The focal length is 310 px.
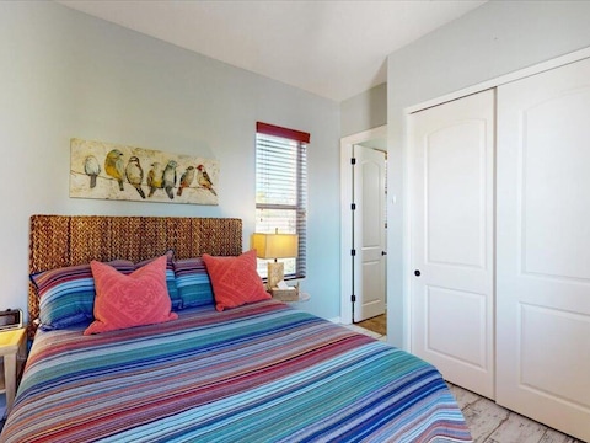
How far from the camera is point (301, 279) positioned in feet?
11.6

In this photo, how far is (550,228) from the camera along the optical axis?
2.01 metres

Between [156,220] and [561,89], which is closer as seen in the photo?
[561,89]

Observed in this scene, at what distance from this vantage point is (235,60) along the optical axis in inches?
115

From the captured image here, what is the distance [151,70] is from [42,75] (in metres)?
0.77

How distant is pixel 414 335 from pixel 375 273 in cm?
152

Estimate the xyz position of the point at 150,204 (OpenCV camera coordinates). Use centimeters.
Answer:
(-121, -14, 250)

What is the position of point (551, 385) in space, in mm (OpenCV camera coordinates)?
(1611, 1037, 2001)

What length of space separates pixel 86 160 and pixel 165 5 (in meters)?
1.26

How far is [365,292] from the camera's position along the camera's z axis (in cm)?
410

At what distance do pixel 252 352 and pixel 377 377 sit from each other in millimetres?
547

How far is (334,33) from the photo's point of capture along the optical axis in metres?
2.56

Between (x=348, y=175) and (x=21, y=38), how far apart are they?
3.23m

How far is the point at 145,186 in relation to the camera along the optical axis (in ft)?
8.04

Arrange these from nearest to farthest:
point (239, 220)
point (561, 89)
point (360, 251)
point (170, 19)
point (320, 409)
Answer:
point (320, 409)
point (561, 89)
point (170, 19)
point (239, 220)
point (360, 251)

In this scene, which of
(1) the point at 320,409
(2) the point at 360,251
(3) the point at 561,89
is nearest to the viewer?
(1) the point at 320,409

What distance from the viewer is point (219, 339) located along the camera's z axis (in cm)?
153

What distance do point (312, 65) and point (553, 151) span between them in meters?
2.12

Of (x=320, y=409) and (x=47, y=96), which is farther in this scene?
(x=47, y=96)

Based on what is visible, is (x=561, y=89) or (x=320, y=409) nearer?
(x=320, y=409)

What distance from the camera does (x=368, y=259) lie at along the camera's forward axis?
4.14 metres

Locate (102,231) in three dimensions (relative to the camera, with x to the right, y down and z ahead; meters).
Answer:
(-1.43, 0.08, 2.20)

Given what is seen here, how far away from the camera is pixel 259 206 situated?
10.8 feet
